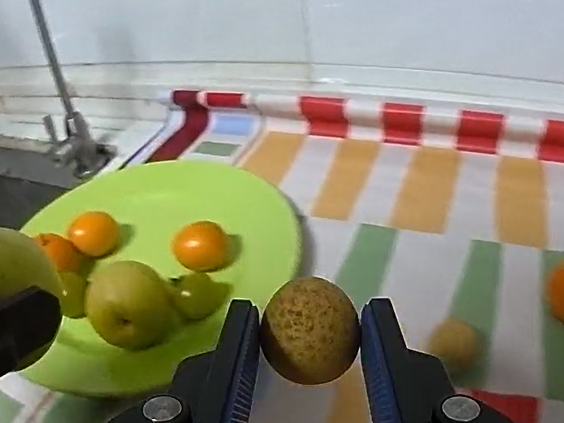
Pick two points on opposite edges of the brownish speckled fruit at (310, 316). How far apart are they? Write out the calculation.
Real span ≈ 2.6 cm
Edges: (310, 276), (310, 385)
Span in the image = 385 - 276 = 109 px
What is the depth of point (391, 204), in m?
0.36
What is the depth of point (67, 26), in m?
0.51
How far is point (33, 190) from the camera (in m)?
0.47
